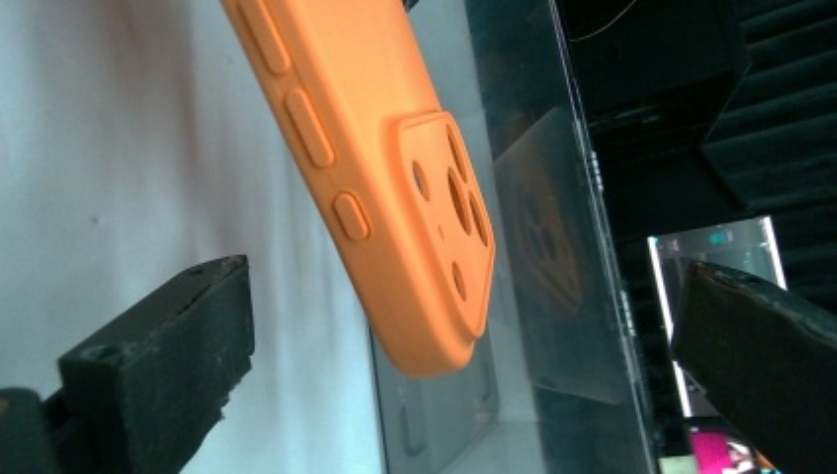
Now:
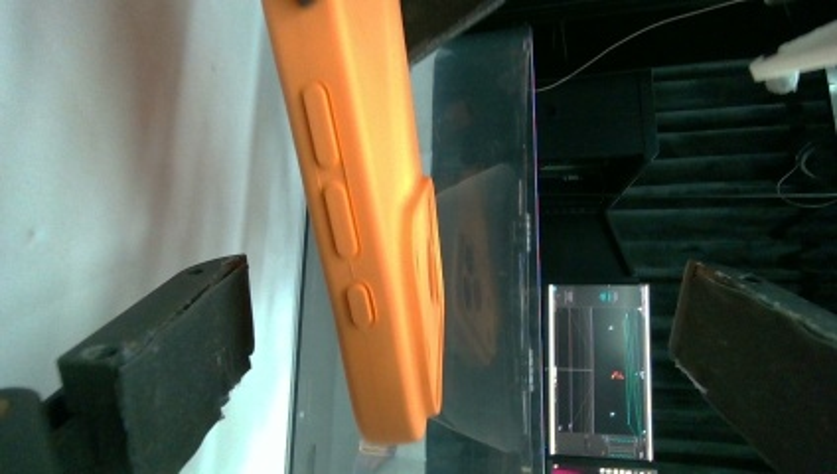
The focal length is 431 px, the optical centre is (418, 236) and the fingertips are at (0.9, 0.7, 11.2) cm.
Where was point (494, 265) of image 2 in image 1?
[563, 211]
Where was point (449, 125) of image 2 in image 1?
[494, 79]
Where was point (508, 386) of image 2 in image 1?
[603, 334]
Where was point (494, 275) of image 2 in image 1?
[565, 221]
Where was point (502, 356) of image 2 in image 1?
[590, 303]
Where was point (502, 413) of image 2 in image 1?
[602, 364]
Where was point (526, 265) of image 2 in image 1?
[600, 205]
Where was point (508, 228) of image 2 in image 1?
[573, 171]
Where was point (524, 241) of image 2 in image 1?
[593, 181]
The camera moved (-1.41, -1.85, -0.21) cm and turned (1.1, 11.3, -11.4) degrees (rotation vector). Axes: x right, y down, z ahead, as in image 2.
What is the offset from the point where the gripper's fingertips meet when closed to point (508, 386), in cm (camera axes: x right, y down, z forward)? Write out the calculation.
Same point in image 1: (603, 334)
Lens distortion: small
Without the rotation = (603, 334) rotated by (-1.1, -11.3, 11.4) degrees = (488, 362)
Parallax in y = 362 - 386 = -24 px
Pixels from centre = 362 - 236 = 126 px
Depth = (focal length · move down - pixels from centre · move ahead) / parallax = (431 · (-1.85) - 126 · (-0.21)) / (-24) = (-797.35 - (-26.46)) / (-24) = -770.89 / (-24) = 32.1 cm
Right of the camera = (x - centre x) · depth / focal length = (508 - 418) · 32.1 / 431 = 6.7 cm
Down from the camera = (y - centre y) · depth / focal length = (386 - 236) · 32.1 / 431 = 11.2 cm
From the fingertips = (right, down, depth) - fingertips = (6.7, 11.2, 32.1) - (0.9, 0.7, 11.2) = (5.8, 10.5, 20.9) cm
Is that point where the fingertips would close? no
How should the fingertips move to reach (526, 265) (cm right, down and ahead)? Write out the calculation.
Same point in image 1: (600, 205)
Lens distortion: small
Without the rotation = (600, 205) rotated by (-1.1, -11.3, 11.4) degrees = (508, 241)
Parallax in y = 241 - 265 = -24 px
Pixels from centre = 241 - 236 = 5 px
Depth = (focal length · move down - pixels from centre · move ahead) / parallax = (431 · (-1.85) - 5 · (-0.21)) / (-24) = (-797.35 - (-1.05)) / (-24) = -796.3 / (-24) = 33.2 cm
Right of the camera = (x - centre x) · depth / focal length = (526 - 418) · 33.2 / 431 = 8.3 cm
Down from the camera = (y - centre y) · depth / focal length = (265 - 236) · 33.2 / 431 = 2.2 cm
From the fingertips = (right, down, depth) - fingertips = (8.3, 2.2, 33.2) - (0.9, 0.7, 11.2) = (7.4, 1.5, 22.0) cm
Is that point where the fingertips would close? no
